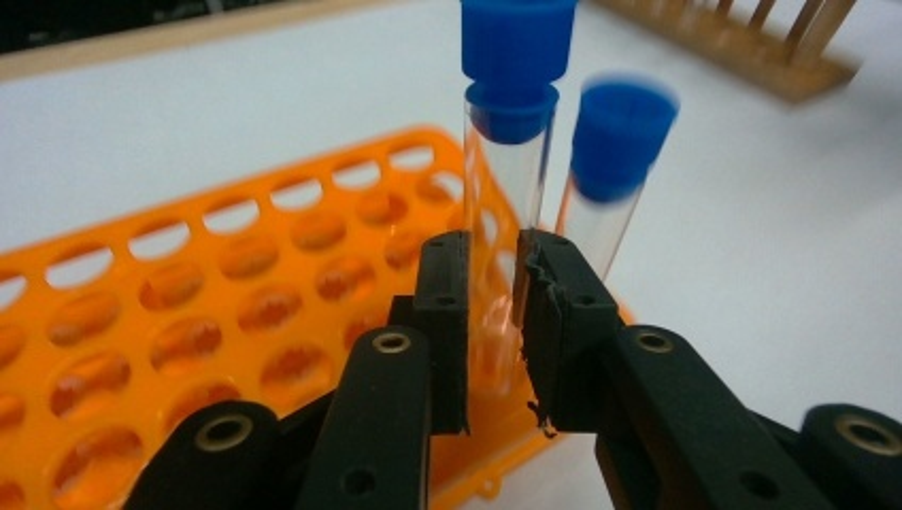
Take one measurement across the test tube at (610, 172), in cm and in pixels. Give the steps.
Real size ~ 1.2 cm
Edge pixels: (573, 157), (642, 186)
Size in the image = sqrt((642 - 573)**2 + (186 - 157)**2) = 75 px
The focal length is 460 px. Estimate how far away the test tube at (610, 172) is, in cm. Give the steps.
Depth = focal length * real size / size in the image = 460 * 1.2 / 75 = 7.4 cm
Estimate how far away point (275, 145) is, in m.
0.261
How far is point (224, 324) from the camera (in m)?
0.126
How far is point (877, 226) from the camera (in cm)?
23.0
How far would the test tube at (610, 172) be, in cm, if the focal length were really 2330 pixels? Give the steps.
Depth = focal length * real size / size in the image = 2330 * 1.2 / 75 = 37.3 cm
